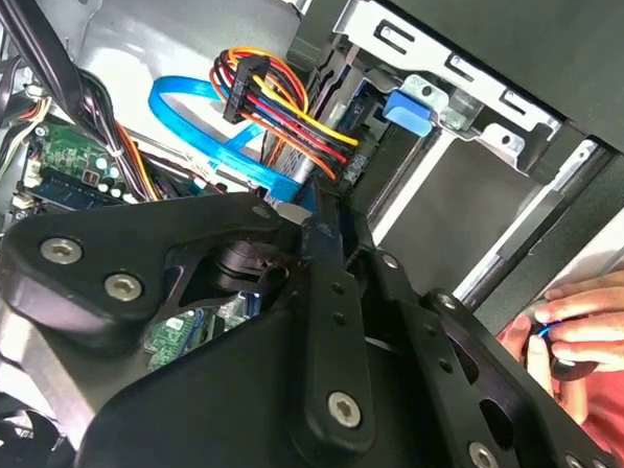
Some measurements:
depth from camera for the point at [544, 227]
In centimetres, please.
The depth is 15.5 cm.

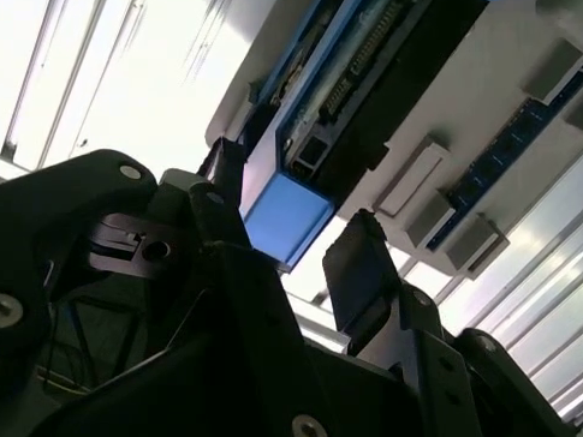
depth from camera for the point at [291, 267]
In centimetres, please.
The depth is 15.6 cm.

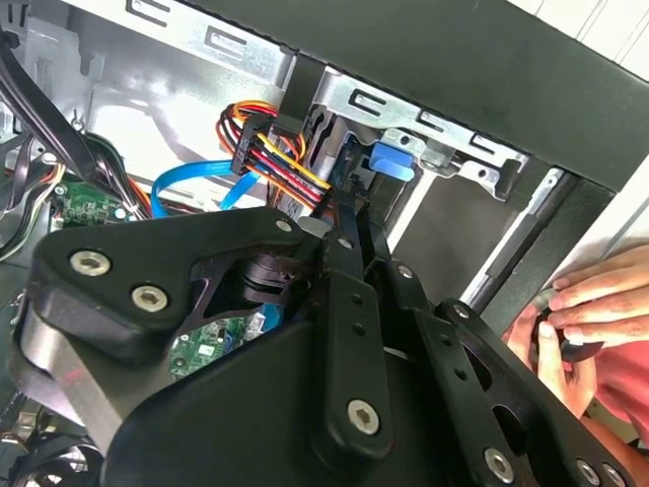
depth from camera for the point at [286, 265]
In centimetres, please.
The depth is 11.3 cm.

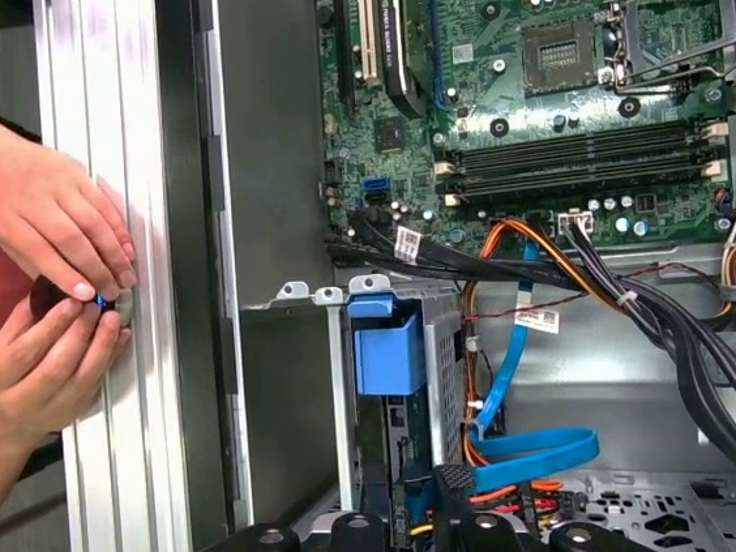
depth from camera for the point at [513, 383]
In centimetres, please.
The depth is 34.1 cm.

